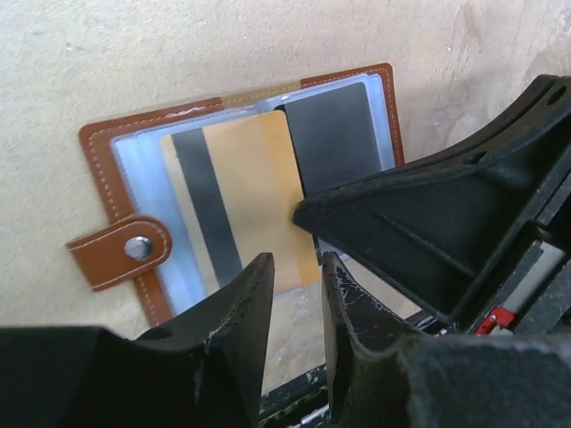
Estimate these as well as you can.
How far does the hand need to go straight ahead to be even with the yellow card at (251, 178)?
4.2cm

To grab the card holder at (104, 159), do I steer left or right?
left

Compute the distance along the gripper's forward axis from the finger tips to the card holder at (104, 159).
3.1cm

How far do the fingertips need to slide left or right to match up with the yellow card at (251, 178)?
left by 2.2cm

